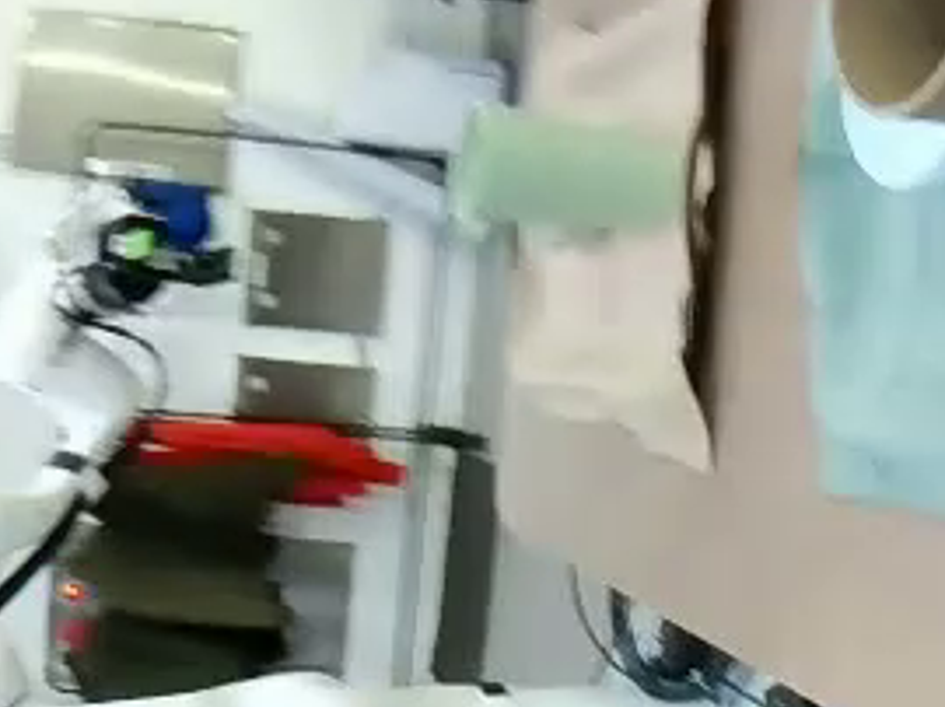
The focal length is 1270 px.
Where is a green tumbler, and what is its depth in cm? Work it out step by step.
Position in the image: (547, 173)
Opposite edges: (566, 228), (572, 120)
Apparent size = √((572 − 566)² + (228 − 120)²) = 108 px
True size ≈ 7.8 cm
Distance = focal length × true size ÷ apparent size = 1270 × 7.8 ÷ 108 = 91.7 cm
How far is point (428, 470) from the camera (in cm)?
464.0
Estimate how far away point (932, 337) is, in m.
0.585
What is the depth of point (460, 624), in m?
4.500
